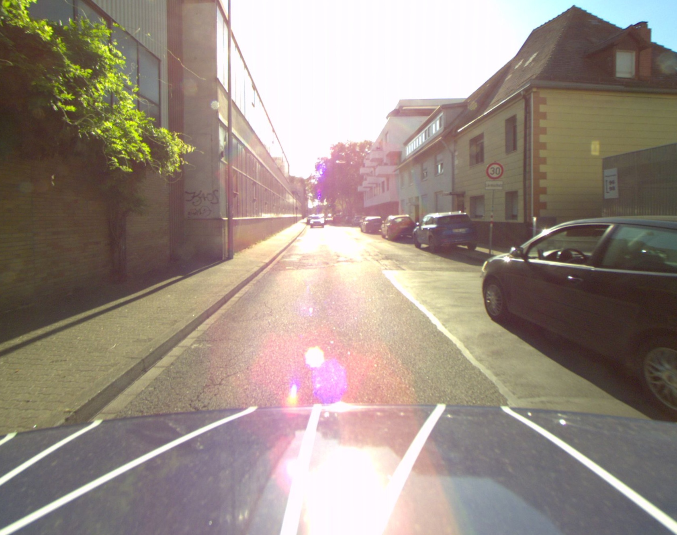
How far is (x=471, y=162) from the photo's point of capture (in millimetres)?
18725

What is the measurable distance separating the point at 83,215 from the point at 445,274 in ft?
24.7

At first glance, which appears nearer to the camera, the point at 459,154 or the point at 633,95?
the point at 633,95

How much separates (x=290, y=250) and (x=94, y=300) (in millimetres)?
11594

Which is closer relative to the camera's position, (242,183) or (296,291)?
(296,291)

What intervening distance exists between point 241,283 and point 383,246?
868 cm

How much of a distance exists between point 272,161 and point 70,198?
21.8 metres

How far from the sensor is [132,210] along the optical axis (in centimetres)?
717

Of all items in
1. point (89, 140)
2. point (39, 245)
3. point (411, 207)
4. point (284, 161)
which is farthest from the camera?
point (284, 161)

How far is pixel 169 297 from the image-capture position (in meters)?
6.96

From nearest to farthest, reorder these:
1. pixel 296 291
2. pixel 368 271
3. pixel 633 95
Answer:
pixel 296 291 → pixel 368 271 → pixel 633 95

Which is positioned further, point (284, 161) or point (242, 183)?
point (284, 161)

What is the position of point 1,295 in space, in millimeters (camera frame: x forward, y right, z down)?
(4898, -4699, 385)

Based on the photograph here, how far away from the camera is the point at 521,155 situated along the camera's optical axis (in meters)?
14.0

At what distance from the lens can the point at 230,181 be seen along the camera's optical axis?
37.9 ft

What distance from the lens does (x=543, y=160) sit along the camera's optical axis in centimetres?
1334

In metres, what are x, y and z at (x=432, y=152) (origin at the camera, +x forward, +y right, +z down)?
(25.53, 6.61, -8.20)

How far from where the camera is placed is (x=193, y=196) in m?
11.1

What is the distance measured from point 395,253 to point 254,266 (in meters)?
4.82

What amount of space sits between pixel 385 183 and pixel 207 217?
3835 cm

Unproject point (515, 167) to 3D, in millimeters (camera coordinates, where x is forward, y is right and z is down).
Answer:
(14521, 6966, -3979)

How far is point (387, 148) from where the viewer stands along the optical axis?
44.3 meters

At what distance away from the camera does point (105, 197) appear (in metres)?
6.62
